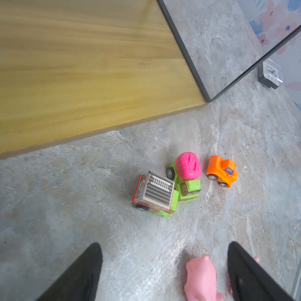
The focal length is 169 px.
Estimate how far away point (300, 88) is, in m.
0.543
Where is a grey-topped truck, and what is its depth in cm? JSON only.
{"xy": [155, 193], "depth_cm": 15.1}
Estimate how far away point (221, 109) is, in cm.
30.5
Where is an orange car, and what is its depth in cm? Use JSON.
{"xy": [222, 170], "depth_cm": 22.6}
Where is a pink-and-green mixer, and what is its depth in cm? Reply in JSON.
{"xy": [185, 169], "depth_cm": 18.4}
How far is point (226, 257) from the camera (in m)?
0.217
